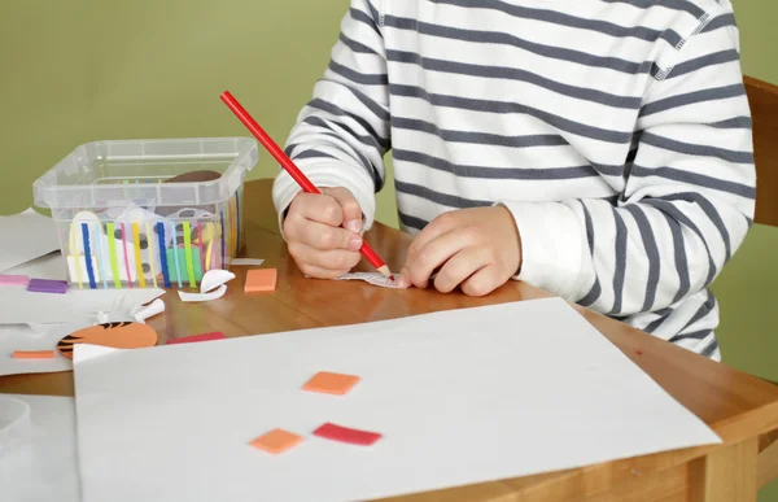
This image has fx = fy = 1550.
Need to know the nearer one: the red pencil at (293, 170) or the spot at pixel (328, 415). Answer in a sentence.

Looking at the red pencil at (293, 170) and the spot at pixel (328, 415), the camera sits closer to the spot at pixel (328, 415).

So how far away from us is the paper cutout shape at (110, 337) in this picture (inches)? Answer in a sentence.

From the lens, the paper cutout shape at (110, 337) is about 40.8 in away.

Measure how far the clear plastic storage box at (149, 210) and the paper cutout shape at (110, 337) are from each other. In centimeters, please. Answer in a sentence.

A straight line from the clear plastic storage box at (149, 210) to the paper cutout shape at (110, 337) would be 15.4 cm long.

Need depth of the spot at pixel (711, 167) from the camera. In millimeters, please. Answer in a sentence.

The spot at pixel (711, 167) appears at a camera distance of 1176 mm.

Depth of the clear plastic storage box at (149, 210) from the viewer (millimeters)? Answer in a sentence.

Looking through the camera, the clear plastic storage box at (149, 210) is about 1161 mm away.

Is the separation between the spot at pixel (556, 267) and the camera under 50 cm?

No

